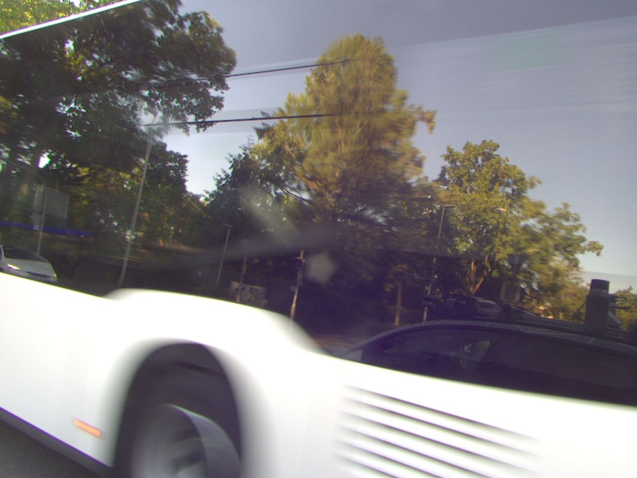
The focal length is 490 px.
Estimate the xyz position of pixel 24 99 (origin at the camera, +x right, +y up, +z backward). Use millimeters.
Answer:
(-2015, 918, -3760)

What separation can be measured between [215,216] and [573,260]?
371 cm

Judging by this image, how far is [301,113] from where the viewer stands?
6.65ft

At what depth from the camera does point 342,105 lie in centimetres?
194

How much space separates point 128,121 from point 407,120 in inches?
157

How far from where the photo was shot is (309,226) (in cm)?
227

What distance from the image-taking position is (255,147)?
201 inches

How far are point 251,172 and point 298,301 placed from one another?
1.44 m

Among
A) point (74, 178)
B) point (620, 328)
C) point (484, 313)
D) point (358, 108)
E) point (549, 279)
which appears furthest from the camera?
point (74, 178)

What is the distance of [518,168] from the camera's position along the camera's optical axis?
184 centimetres

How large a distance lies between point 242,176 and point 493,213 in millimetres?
4239

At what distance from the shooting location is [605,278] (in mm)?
1371

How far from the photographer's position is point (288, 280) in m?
1.96

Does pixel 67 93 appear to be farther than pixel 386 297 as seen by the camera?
Yes

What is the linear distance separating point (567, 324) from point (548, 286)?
116 millimetres

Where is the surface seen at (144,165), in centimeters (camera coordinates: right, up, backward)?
(-206, 84, -629)

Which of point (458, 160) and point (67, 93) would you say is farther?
point (67, 93)

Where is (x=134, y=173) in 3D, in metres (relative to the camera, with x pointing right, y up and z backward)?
(-2.38, 0.81, -6.87)

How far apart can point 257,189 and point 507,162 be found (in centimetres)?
415

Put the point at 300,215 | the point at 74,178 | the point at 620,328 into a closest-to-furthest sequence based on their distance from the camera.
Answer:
the point at 620,328 → the point at 300,215 → the point at 74,178

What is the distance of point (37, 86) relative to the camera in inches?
142

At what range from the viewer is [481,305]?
4.90 feet
